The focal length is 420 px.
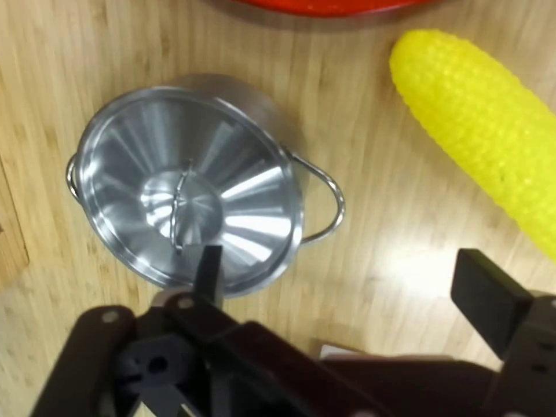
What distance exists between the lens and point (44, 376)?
17.28 inches

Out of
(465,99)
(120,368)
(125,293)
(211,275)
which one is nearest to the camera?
(120,368)

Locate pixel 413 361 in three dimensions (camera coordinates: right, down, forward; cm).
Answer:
(3.1, 3.4, 9.7)

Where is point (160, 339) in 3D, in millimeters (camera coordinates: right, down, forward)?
(-31, 34, 109)

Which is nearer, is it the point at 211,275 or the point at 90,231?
the point at 211,275

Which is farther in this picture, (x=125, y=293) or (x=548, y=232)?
(x=125, y=293)

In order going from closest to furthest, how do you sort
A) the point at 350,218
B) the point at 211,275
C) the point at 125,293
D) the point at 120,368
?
the point at 120,368, the point at 211,275, the point at 350,218, the point at 125,293

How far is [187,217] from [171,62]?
96mm

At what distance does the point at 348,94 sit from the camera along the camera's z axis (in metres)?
0.231

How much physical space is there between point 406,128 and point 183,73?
5.14 inches

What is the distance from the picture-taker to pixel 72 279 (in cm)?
35.5

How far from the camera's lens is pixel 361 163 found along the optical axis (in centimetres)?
24.9

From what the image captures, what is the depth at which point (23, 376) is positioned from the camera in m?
0.449

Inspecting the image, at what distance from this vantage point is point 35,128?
0.935 feet

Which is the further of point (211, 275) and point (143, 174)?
point (143, 174)

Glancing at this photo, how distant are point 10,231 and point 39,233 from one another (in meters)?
0.020

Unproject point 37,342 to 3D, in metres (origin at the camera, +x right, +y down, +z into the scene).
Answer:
(-0.239, 0.133, 0.412)

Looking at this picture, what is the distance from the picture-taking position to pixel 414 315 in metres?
0.297

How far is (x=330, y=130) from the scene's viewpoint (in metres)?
0.243

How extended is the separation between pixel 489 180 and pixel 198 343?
16.2 cm

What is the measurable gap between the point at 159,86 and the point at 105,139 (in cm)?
4.0

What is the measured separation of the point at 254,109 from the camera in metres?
0.199
